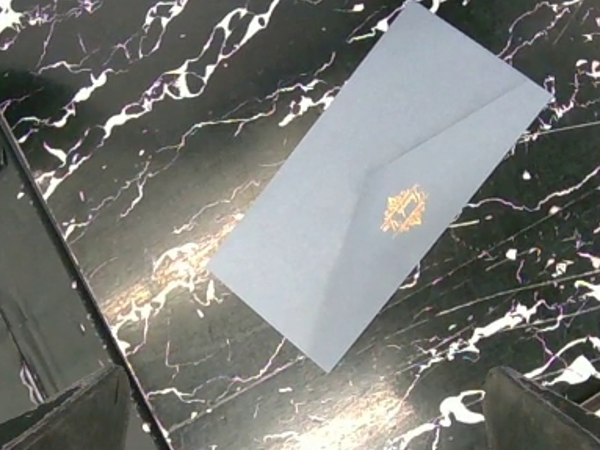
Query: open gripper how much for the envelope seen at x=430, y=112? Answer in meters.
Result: The envelope seen at x=430, y=112: about 0.108 meters.
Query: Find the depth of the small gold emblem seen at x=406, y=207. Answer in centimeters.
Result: Looks like 38.5 centimeters.
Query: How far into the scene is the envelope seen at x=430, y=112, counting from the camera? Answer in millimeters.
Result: About 384 millimeters.
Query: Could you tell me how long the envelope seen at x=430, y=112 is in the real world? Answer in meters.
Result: I'd put the envelope seen at x=430, y=112 at 0.219 meters.
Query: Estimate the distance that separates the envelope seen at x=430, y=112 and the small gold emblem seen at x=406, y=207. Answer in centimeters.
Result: About 6.2 centimeters, straight-line.
